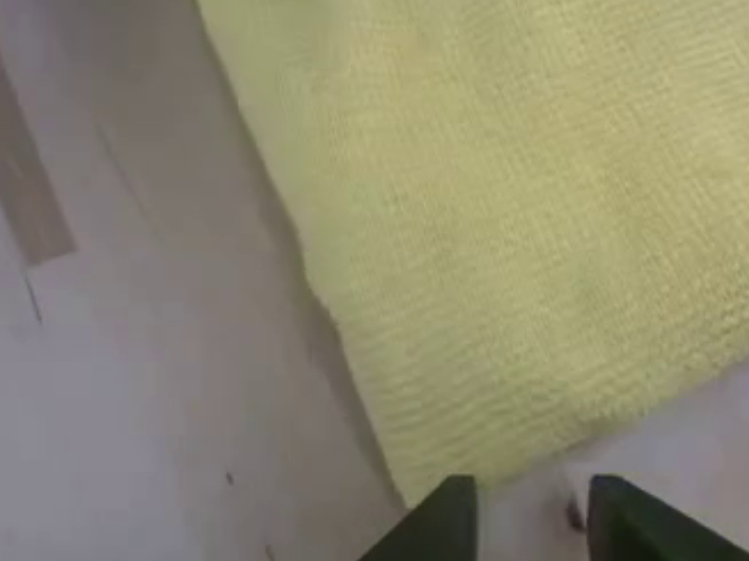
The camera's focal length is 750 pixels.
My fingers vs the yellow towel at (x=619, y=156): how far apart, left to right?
0.6 in right
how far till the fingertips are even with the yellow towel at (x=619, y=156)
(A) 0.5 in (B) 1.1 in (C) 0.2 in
B
